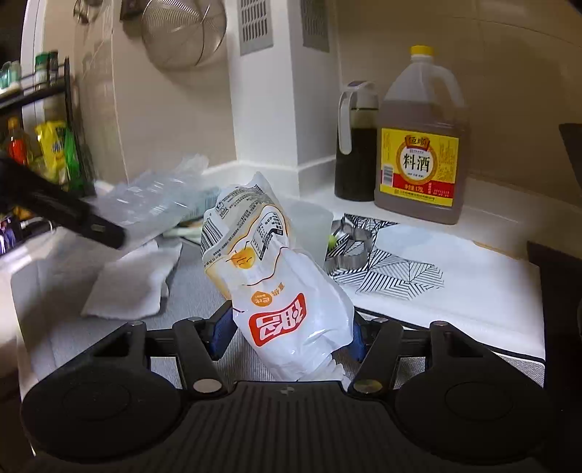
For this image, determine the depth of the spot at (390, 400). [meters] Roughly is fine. 0.05 meters
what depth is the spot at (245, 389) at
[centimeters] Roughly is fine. 6 centimeters
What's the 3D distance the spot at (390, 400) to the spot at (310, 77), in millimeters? 462 millimeters
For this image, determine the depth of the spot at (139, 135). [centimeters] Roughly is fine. 35 centimeters
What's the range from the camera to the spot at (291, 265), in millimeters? 135 millimeters
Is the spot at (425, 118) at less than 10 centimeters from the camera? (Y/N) N
